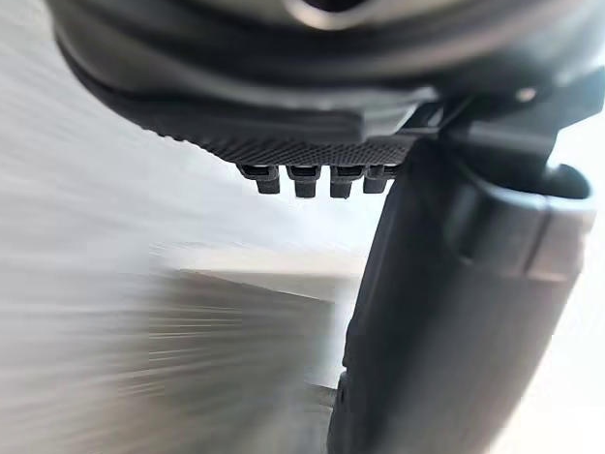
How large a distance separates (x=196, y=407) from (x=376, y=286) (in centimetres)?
107.5

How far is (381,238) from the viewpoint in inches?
2.34

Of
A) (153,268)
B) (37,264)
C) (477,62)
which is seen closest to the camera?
(477,62)

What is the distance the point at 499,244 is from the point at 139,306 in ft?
2.866

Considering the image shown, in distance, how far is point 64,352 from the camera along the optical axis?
0.609m

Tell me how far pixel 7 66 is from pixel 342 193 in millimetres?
733

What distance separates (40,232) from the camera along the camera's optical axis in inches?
23.20

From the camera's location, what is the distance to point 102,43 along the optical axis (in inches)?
1.67

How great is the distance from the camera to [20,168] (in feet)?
1.868

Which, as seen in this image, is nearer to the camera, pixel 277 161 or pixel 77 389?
pixel 277 161

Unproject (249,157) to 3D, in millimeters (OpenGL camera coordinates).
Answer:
(-12, 16, -67)

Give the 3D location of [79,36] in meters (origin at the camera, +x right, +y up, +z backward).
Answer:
(-0.031, 0.027, -0.043)

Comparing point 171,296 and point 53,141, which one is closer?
point 53,141

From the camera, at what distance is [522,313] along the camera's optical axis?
0.140 feet

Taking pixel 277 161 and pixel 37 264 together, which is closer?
pixel 277 161

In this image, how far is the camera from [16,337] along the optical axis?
543 millimetres

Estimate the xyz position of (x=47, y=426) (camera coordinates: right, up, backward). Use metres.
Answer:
(-0.509, -0.399, -0.570)

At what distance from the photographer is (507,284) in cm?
4.1

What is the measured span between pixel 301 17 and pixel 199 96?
0.71 inches

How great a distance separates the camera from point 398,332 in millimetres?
53

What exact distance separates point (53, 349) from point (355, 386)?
0.766m

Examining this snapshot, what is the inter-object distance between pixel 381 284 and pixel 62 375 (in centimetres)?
80.4

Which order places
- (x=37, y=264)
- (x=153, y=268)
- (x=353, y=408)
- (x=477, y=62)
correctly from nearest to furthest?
(x=477, y=62), (x=353, y=408), (x=37, y=264), (x=153, y=268)
